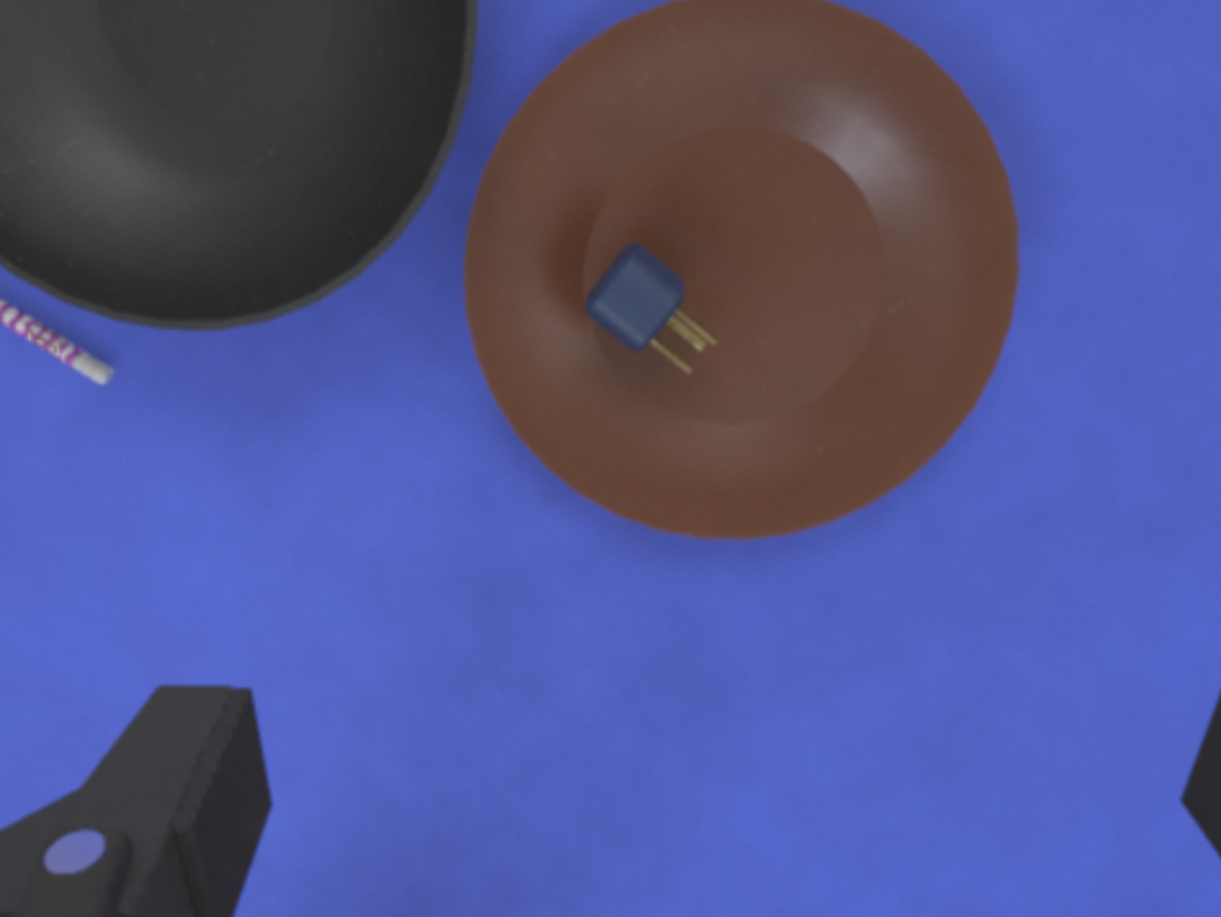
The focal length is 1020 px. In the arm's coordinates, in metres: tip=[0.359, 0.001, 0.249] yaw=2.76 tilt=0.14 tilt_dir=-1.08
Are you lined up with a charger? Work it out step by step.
Charger: pixel (645, 305)
Going straight down, the gripper lands at: (706, 278)
Error right in the picture ≈ -0.019 m
Error up in the picture ≈ -0.002 m
Picture right, in the arm's axes = (cos(yaw), sin(yaw)) = (cos(2.76), sin(2.76)) = (-0.928, 0.372)
Picture up, in the arm's axes = (-sin(yaw), cos(yaw)) = (-0.372, -0.928)
Move = error right × picture right + error up × picture up = -0.019 × (-0.928, 0.372) + (-0.002) × (-0.372, -0.928) = (0.018, -0.005) m
New position = tip + move = (0.359, 0.001) + (0.018, -0.005) = (0.377, -0.004) m
Length of the move = √(0.018² + (-0.005)²) = 0.019 m
Lined up (within 0.02 m)? 0.019 < 0.02, so yes
